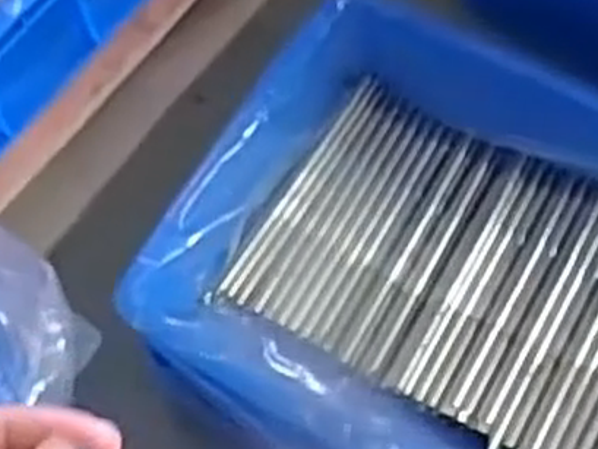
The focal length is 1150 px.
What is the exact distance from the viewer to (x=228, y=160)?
0.78 m

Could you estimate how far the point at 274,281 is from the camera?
0.84 meters

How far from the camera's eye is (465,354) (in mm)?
804

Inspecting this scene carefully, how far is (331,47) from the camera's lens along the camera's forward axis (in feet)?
2.79

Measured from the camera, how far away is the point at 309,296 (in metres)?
0.83

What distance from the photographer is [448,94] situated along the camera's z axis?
2.933ft

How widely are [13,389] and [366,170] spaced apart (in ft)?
1.43

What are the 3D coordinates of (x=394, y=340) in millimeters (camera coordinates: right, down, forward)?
(68, 82, 817)

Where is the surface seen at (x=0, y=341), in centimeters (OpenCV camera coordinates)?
(-13.3, 5.2, 51.5)

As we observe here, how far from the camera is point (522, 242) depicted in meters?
0.84

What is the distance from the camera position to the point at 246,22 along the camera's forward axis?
94.6cm

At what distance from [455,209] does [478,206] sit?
0.02m

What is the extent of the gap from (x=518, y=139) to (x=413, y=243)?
0.12 metres

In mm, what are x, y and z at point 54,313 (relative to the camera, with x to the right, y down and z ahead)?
(-115, 42, 544)

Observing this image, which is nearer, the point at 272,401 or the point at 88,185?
the point at 272,401

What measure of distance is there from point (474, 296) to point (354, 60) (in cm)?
20.4

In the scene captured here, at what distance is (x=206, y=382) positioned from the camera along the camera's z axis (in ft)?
2.41

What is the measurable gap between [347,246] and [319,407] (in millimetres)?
176

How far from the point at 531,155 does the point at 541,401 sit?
201mm
